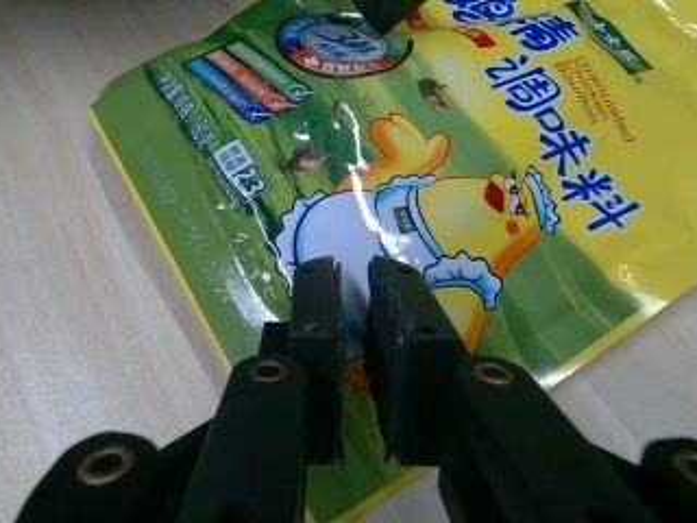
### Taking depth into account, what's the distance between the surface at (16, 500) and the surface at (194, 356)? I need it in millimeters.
52 millimeters.

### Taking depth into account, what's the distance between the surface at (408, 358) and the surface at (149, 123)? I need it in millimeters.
105 millimeters.

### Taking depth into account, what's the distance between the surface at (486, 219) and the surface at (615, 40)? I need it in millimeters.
86 millimeters.

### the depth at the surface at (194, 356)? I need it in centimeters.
12.1 centimeters.

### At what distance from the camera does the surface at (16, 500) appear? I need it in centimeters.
10.2 centimeters.

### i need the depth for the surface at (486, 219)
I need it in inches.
4.8 inches.

